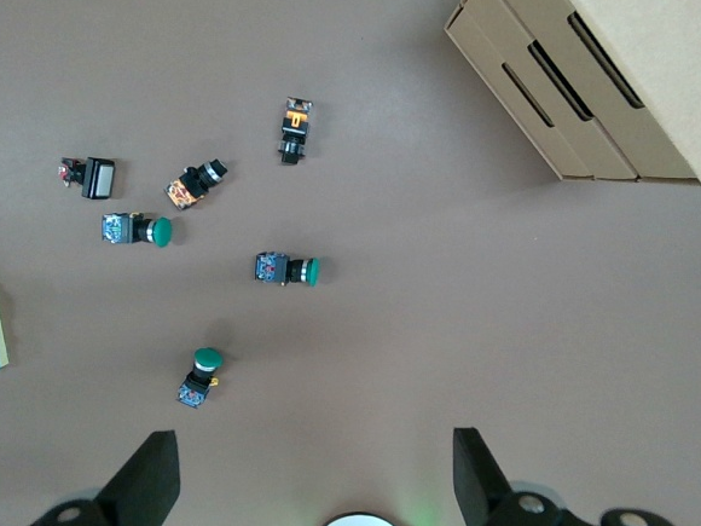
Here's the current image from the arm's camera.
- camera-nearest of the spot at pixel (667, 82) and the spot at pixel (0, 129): the spot at pixel (667, 82)
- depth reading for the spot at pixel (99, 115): 59 centimeters
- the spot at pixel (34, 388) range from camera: 66 centimeters
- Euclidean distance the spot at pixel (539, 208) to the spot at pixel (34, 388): 74 centimeters
